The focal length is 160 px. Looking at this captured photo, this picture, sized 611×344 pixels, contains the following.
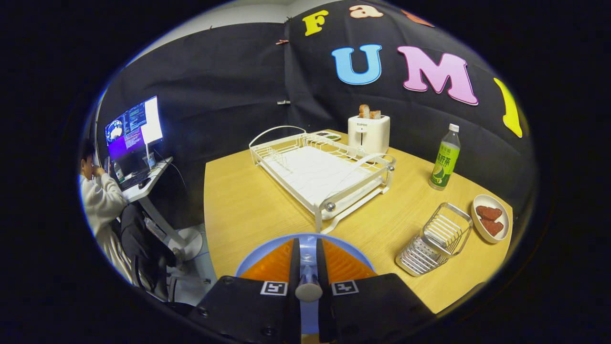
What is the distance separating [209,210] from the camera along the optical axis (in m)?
0.347

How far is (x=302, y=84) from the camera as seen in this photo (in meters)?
0.926

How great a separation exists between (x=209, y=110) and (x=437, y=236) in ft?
3.959

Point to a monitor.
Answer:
(133, 125)

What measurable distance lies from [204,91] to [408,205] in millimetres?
1192

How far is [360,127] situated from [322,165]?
0.182 metres

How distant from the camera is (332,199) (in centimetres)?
24.7

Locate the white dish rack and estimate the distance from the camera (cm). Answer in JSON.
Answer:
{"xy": [325, 172], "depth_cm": 46.0}

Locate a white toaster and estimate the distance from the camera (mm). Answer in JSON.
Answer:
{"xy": [368, 134], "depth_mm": 439}

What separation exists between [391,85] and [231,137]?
3.318 ft

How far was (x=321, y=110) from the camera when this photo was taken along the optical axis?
937 mm

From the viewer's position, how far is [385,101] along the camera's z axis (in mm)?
586

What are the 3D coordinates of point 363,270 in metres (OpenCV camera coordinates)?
(0.035, 0.070, 0.082)

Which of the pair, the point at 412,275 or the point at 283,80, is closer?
the point at 412,275

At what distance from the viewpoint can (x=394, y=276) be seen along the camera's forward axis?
0.062 metres

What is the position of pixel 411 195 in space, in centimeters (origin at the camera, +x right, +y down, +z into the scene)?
(26.3, 5.1, 34.6)

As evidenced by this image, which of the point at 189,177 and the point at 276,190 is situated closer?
the point at 276,190

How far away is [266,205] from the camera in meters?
0.359

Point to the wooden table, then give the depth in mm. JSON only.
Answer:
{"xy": [238, 200], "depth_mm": 383}

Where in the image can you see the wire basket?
(437, 239)

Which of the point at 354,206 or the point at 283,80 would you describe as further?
the point at 283,80

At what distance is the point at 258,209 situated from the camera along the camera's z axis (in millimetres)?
348

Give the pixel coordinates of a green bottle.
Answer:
(445, 160)
